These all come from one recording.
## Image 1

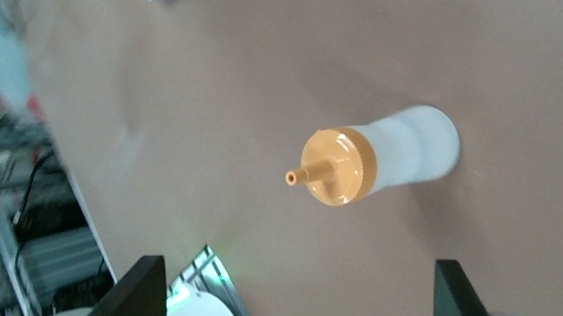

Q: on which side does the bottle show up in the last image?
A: Right.
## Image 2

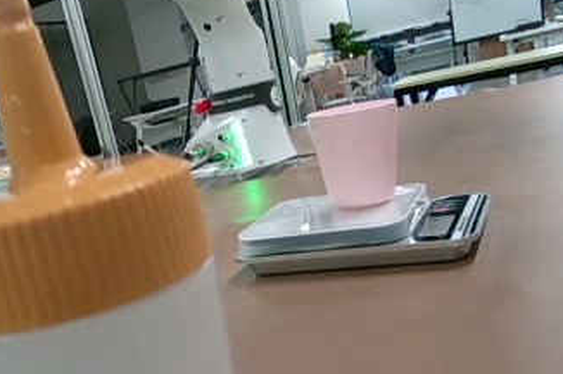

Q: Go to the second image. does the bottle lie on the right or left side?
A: Left.
